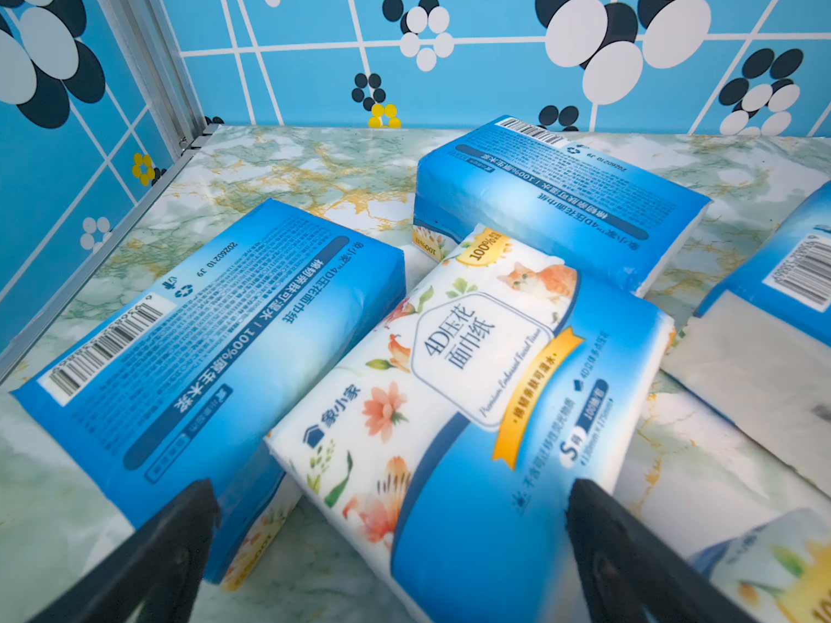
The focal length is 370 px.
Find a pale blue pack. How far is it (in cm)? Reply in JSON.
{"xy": [163, 398], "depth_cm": 12.3}
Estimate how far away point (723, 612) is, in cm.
5.4
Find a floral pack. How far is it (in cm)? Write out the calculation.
Position in the image: (481, 403)
Edges: (375, 571), (647, 303)
Apparent span = sqrt((647 - 375)^2 + (571 - 303)^2) = 382 px
Physical span ≈ 13.2 cm
Depth = focal length * physical span / apparent span = 370 * 13.2 / 382 = 12.8 cm
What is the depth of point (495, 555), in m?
0.093
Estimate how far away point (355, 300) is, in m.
0.153
